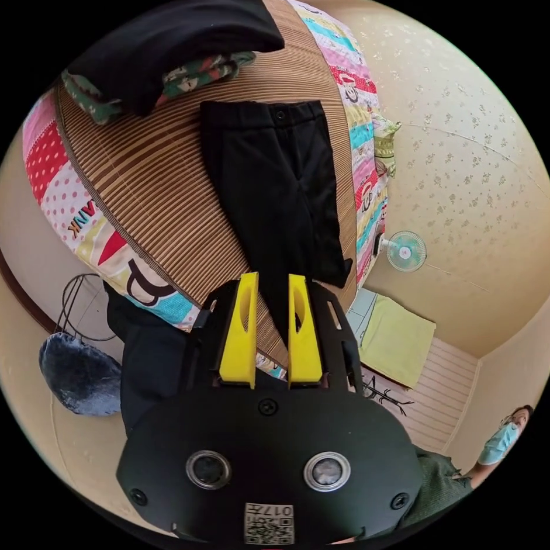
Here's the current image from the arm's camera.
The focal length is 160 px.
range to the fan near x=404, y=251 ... 3.9 ft
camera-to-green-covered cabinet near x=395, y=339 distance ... 5.9 ft
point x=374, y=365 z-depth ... 5.6 ft
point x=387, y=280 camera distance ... 6.5 ft
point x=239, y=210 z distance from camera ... 1.0 ft
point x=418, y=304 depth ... 5.9 ft
